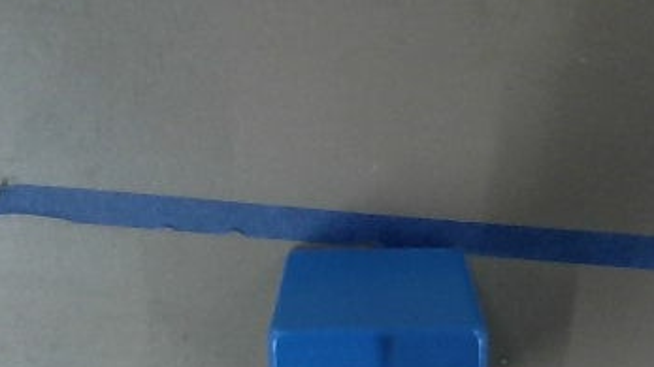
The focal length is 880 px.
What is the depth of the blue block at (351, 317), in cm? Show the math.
Real size ≈ 4.8 cm
Edges: (272, 324), (478, 308)
Size in the image = sqrt((478 - 272)^2 + (324 - 308)^2) = 207 px
Distance from the camera = focal length * real size / size in the image = 880 * 4.8 / 207 = 20.4 cm
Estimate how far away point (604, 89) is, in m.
0.22
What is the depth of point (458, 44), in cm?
21.6
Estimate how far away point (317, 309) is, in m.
0.20
